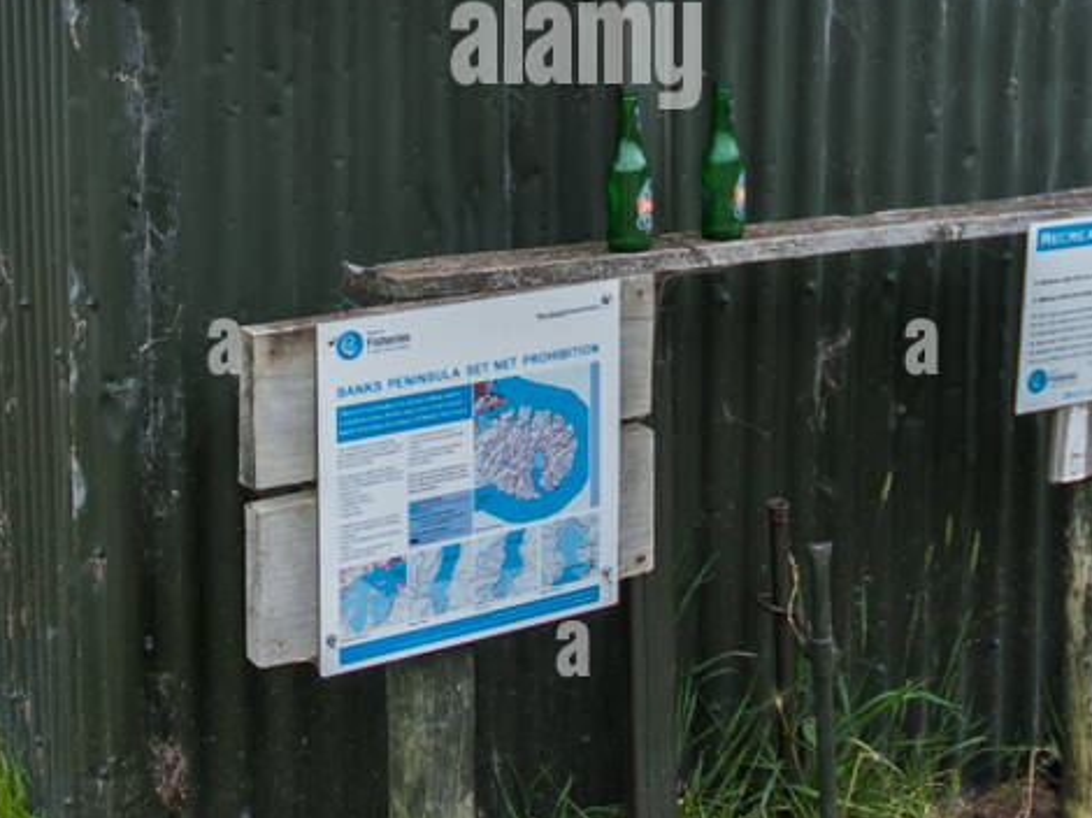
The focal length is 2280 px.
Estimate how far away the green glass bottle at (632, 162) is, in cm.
520.7
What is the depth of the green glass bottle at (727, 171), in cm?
546.5
